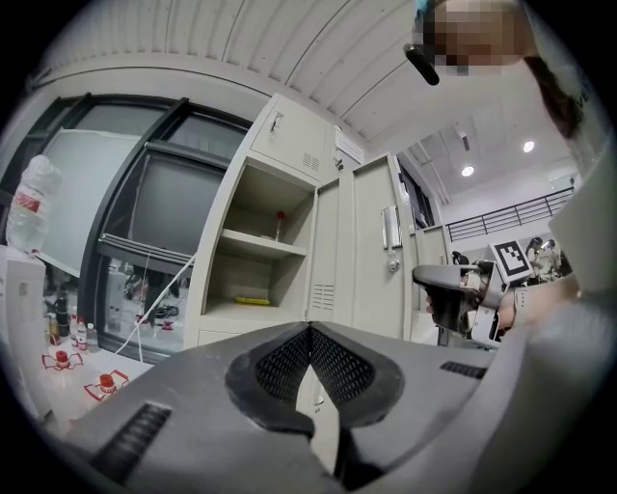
> Need depth of point (374,143) from the camera. Reply in plain English.
In this image, the depth of point (374,143) is roughly 59.8 inches.
> Point (261,203) closer than 52 inches to the lens? (yes/no)
Yes
> Depth check: which is nearer the camera, point (426,222) or point (260,232)? Reply in plain English.
Comparing point (426,222) and point (260,232), the smaller distance from the camera belongs to point (260,232).
> Distance of the open locker located at (256,206) from camera < 20 inches? (yes/no)
No
